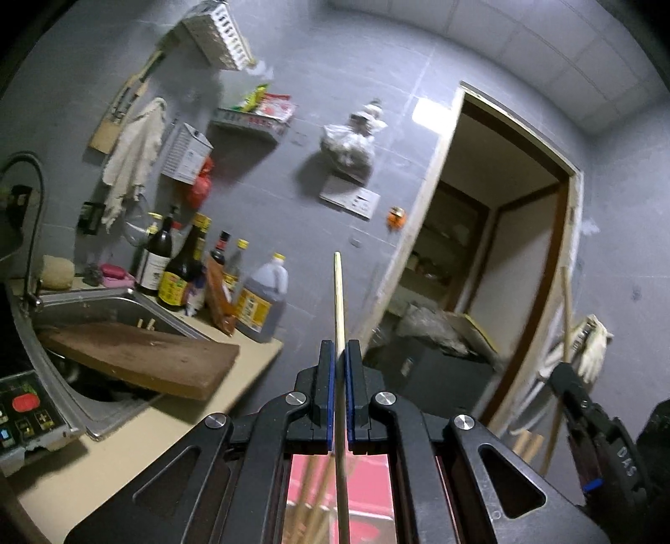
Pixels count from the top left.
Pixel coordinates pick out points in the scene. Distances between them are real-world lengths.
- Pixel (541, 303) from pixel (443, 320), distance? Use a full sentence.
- Taking depth into account, pixel (541, 303) and pixel (443, 320) are 0.569 metres apart.
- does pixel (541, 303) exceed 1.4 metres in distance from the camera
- no
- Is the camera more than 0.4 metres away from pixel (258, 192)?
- yes
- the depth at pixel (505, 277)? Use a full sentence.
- Pixel (505, 277) appears at a camera distance of 1.476 metres.
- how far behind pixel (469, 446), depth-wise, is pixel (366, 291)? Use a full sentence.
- Relative to the camera, pixel (366, 291) is deeper than pixel (469, 446) by 0.736 metres.
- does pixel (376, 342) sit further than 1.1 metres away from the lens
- yes
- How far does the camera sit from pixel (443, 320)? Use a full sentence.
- Pixel (443, 320) lies at roughly 1.321 metres from the camera.
